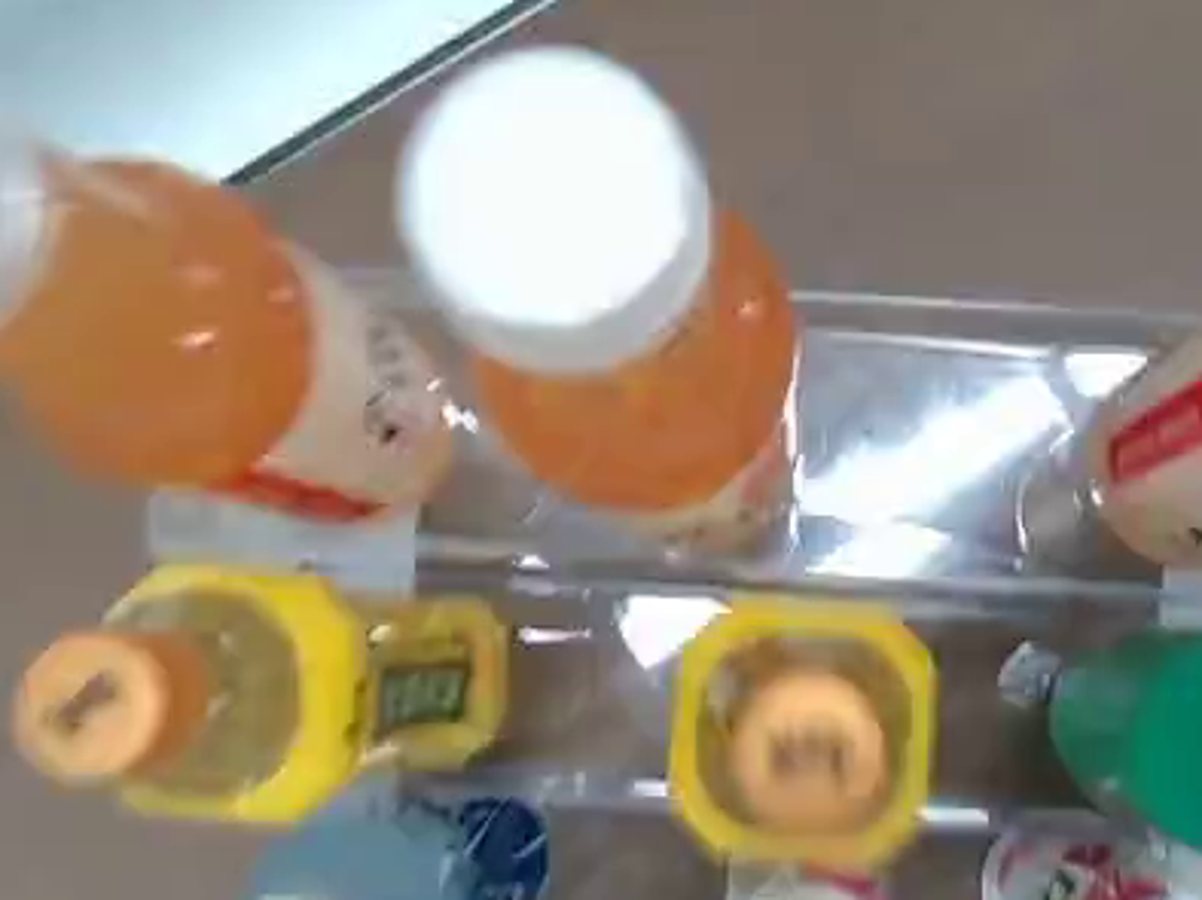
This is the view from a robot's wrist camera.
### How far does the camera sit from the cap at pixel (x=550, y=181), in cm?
~15.0 centimeters

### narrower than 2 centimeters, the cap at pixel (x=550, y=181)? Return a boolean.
False

